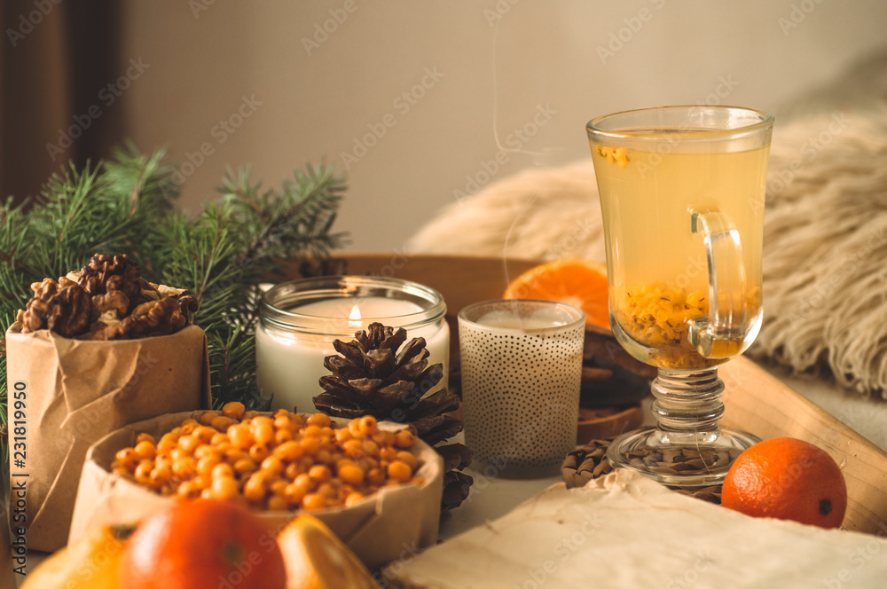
* **the glass candle jar at (332, 320) longest dimension:** 0.081 metres.
* **the glass mug with handle major axis length:** 0.150 metres.
* **the paper bowl of sea buckthorn major axis length:** 0.118 metres.
* **true length of the crumpled kraft paper bag at (356, 523):** 0.116 metres.
* **closest to lens, the paper bowl of sea buckthorn or the glass candle jar at (332, 320):** The paper bowl of sea buckthorn.
